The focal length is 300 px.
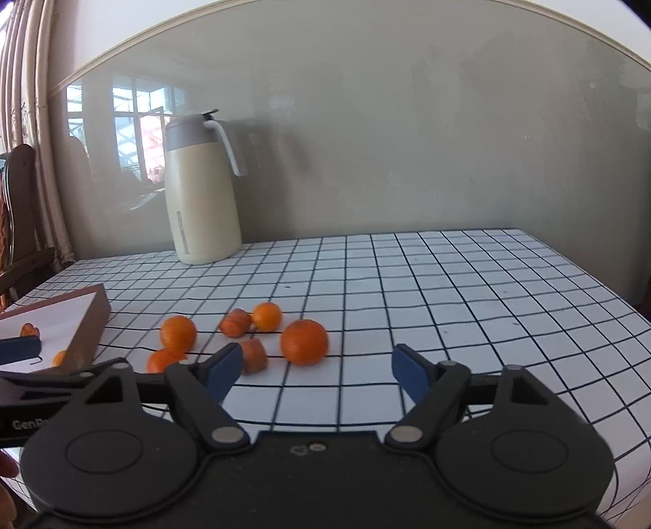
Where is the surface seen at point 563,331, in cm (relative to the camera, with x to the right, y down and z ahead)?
(25.5, 5.6, 23.9)

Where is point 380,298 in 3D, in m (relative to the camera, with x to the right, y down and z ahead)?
(0.073, 0.025, 0.361)

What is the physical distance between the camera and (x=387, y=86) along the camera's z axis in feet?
1.648

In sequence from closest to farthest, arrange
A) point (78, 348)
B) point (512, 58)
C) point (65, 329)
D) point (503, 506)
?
point (503, 506) → point (78, 348) → point (65, 329) → point (512, 58)

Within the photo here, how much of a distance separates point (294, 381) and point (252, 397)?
0.038 metres

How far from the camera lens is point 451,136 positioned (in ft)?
1.726

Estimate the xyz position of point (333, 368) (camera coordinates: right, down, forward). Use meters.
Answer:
(0.012, 0.079, 0.255)

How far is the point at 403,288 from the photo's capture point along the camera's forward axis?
0.375 meters

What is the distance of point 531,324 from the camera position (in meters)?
0.262

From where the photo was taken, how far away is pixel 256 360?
9.71 inches

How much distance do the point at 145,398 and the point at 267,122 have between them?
595mm

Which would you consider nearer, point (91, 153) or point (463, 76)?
point (463, 76)

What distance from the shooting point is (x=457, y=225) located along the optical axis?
0.594m

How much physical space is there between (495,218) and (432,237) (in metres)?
0.180

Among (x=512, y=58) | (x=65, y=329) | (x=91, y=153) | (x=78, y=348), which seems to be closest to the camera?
(x=78, y=348)

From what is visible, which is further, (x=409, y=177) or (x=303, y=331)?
(x=409, y=177)

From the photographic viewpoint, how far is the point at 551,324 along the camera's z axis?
0.835 feet

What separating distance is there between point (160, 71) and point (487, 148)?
29.58 inches

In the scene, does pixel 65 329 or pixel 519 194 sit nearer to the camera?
pixel 65 329

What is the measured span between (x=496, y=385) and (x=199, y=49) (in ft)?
2.460

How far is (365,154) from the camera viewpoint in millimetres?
563

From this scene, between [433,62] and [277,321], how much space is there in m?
0.572

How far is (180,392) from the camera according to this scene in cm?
7.1
